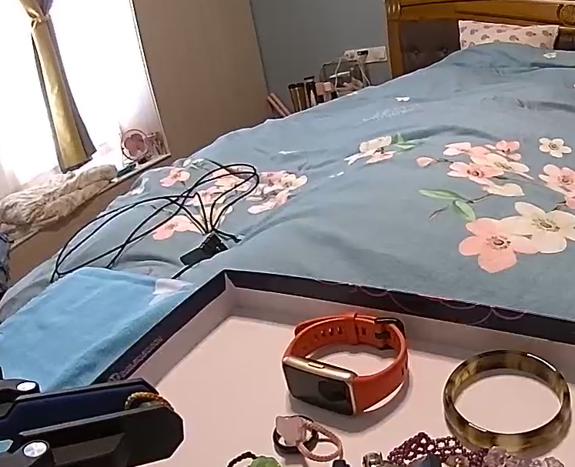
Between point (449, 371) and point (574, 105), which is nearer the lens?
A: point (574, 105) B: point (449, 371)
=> B
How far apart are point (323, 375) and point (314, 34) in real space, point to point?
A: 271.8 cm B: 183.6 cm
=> A
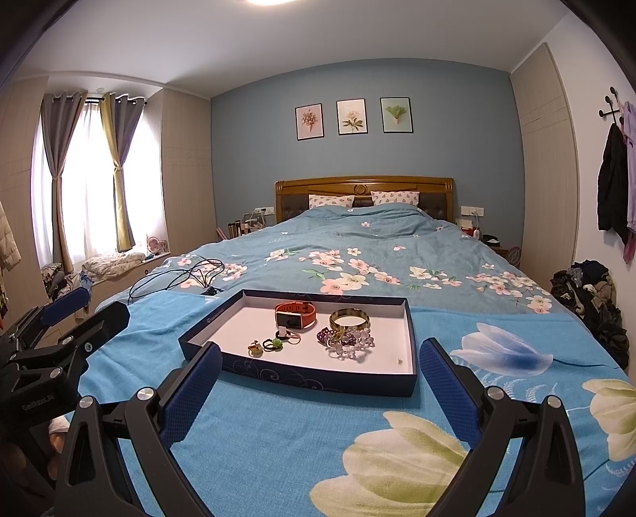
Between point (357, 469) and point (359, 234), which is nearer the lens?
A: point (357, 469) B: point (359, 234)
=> A
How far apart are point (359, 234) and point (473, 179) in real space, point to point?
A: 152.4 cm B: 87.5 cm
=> A
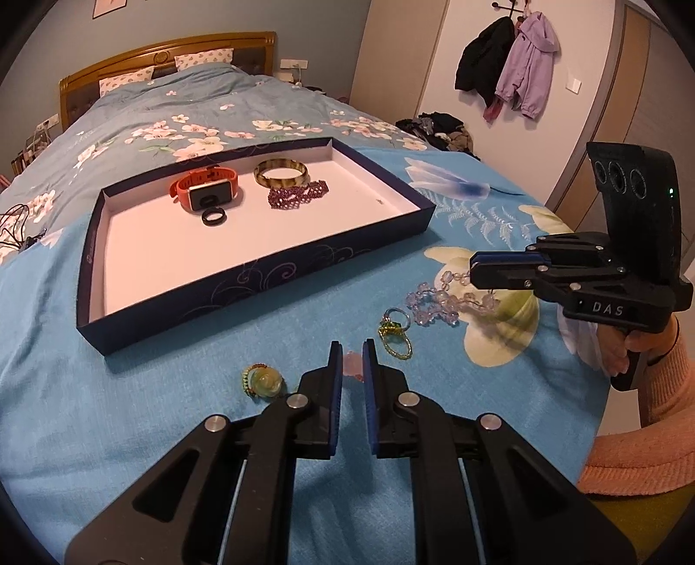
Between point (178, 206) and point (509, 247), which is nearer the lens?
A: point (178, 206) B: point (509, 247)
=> A
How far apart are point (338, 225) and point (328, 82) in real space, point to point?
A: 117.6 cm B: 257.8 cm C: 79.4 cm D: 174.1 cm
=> B
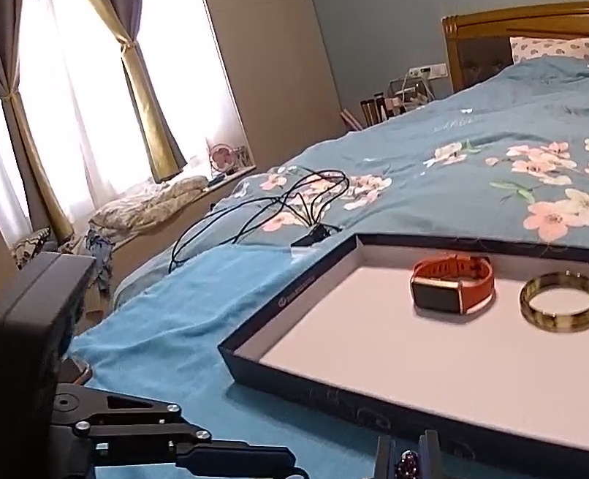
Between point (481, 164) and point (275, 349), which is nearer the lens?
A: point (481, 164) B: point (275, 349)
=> B
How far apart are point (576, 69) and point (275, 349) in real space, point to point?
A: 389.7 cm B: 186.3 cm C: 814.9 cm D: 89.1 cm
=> B
